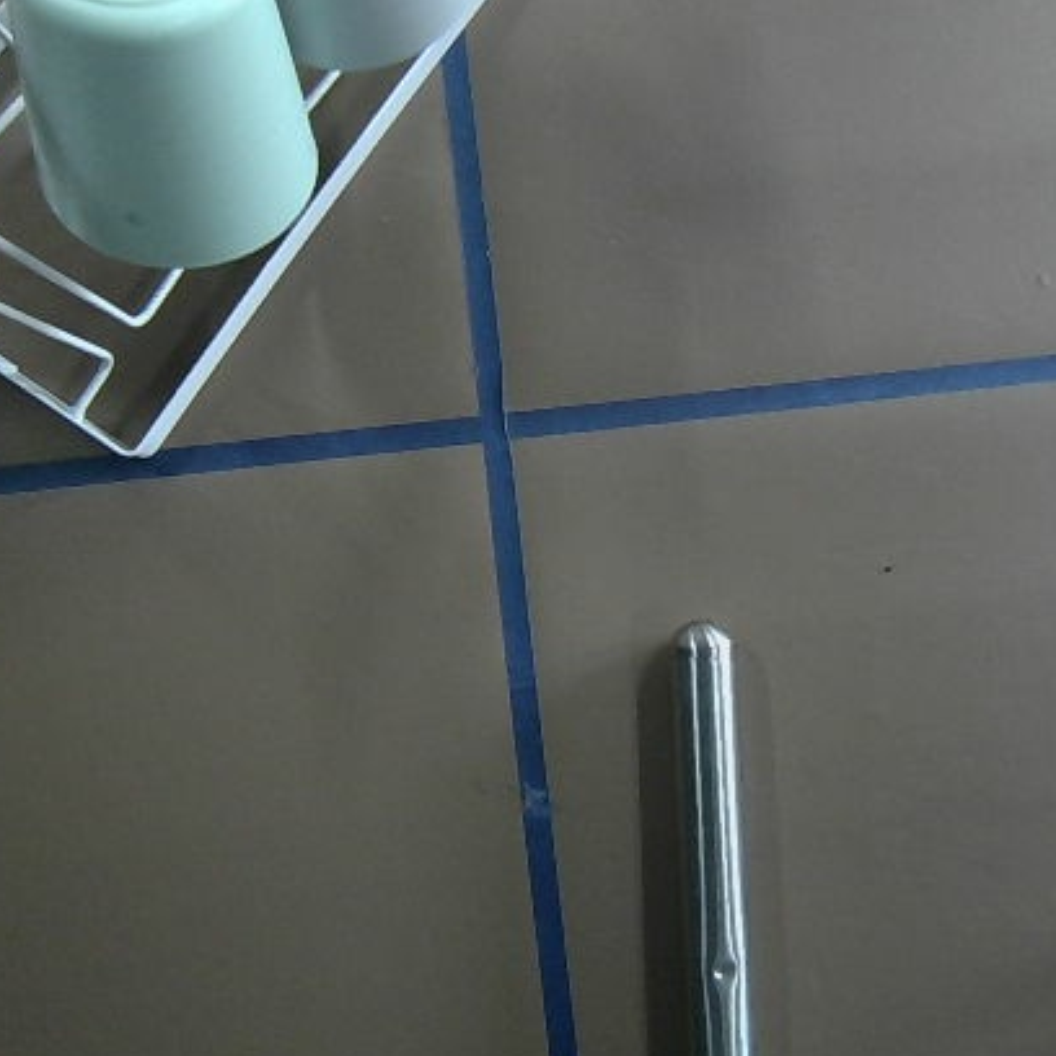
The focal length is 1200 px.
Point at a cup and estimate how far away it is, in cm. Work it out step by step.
Location: (177, 148)
Endpoints: (25, 89), (282, 39)
Span in the image = sqrt((282 - 25)^2 + (89 - 39)^2) = 262 px
Actual span ≈ 6.3 cm
Distance from the camera = focal length * actual span / span in the image = 1200 * 6.3 / 262 = 28.9 cm
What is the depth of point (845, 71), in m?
0.442
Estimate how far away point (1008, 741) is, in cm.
43.8
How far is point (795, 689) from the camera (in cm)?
43.4
